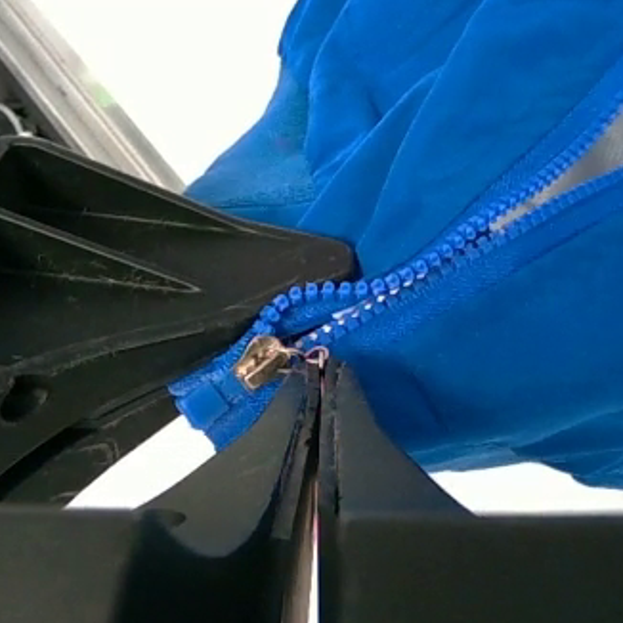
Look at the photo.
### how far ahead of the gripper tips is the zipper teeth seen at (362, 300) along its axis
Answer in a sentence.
In the gripper's forward direction, the gap from the tips to the zipper teeth seen at (362, 300) measures 1.4cm.

